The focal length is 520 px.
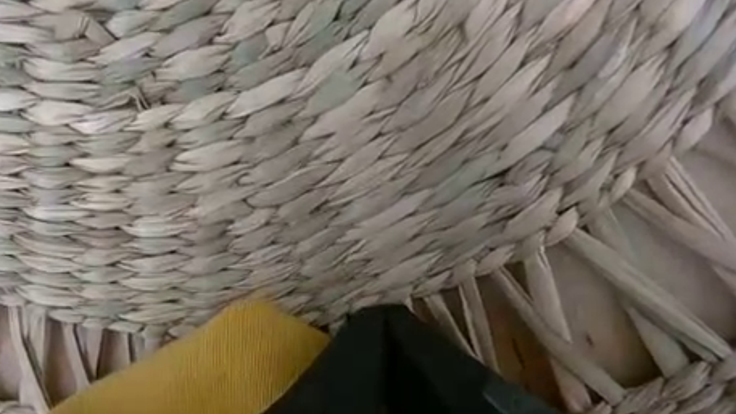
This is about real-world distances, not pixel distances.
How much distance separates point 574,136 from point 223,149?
0.180 feet

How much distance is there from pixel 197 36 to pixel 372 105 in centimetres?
2.9

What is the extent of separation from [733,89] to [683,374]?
46mm

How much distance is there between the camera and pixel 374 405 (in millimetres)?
65

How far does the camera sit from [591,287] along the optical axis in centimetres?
8.8

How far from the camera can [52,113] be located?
0.084 metres

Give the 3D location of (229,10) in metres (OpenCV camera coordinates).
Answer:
(-0.021, -0.029, 0.077)

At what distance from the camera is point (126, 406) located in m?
0.082

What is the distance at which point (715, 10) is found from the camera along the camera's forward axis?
0.072 meters

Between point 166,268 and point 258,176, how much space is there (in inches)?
1.08

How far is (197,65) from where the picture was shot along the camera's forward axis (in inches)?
3.19

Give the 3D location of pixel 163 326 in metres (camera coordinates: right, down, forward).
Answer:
(-0.042, 0.024, 0.102)

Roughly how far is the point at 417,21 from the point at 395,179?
0.079ft

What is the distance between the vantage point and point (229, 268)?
0.312 feet

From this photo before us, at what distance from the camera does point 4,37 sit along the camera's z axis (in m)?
0.079

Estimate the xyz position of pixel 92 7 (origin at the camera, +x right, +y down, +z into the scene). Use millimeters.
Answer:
(-42, -30, 77)

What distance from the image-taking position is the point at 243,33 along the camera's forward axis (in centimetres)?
7.8
